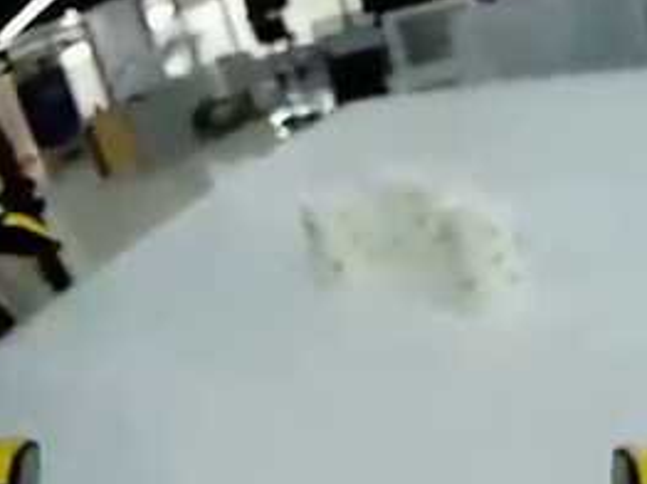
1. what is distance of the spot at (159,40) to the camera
The depth is 5256 mm.
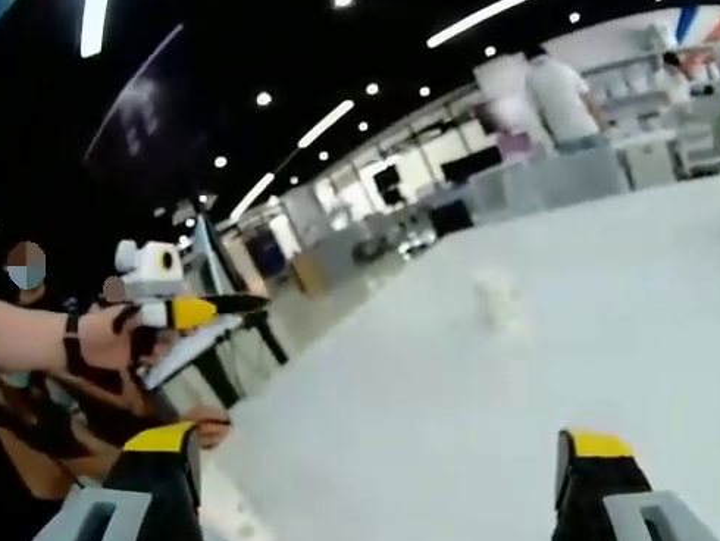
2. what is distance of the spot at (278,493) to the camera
The depth is 286 mm.
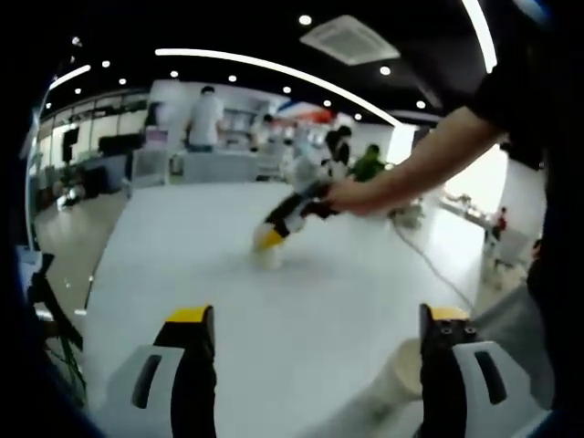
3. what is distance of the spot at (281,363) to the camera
The depth is 207 mm.
